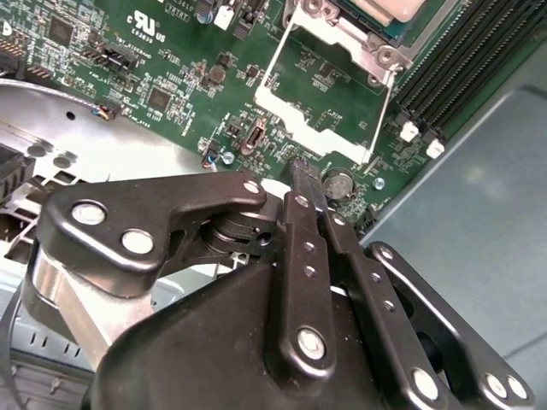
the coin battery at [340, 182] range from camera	22 cm.
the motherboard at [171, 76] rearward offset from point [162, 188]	10 cm.
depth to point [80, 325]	7 cm.
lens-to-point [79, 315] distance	7 cm.
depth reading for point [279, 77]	19 cm.
